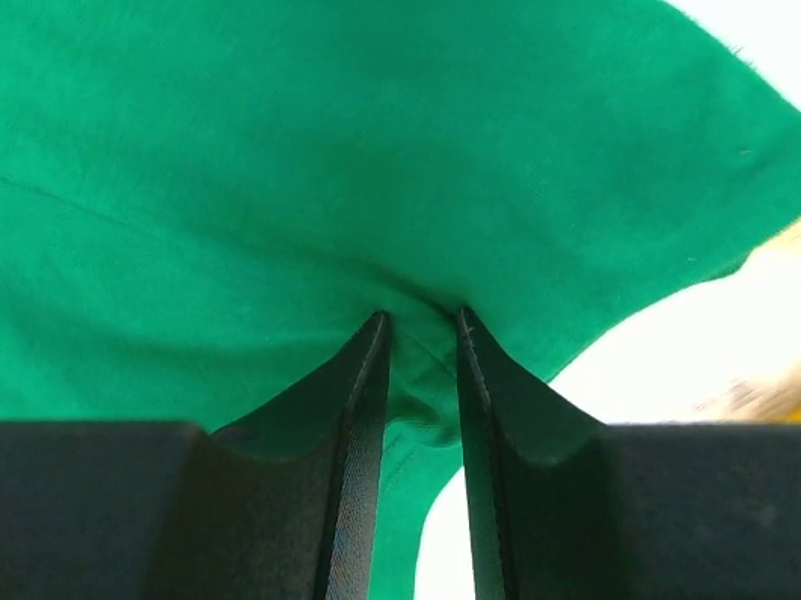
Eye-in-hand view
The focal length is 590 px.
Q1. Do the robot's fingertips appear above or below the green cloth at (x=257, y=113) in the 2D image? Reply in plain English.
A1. The robot's fingertips appear below the green cloth at (x=257, y=113) in the 2D image.

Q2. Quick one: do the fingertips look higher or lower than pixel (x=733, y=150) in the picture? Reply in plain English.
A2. In the picture, the fingertips appear lower than pixel (x=733, y=150).

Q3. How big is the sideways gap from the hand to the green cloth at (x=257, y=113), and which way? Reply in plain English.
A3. From here, 3 cm left.

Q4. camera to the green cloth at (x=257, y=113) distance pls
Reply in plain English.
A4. Roughly 12 cm.

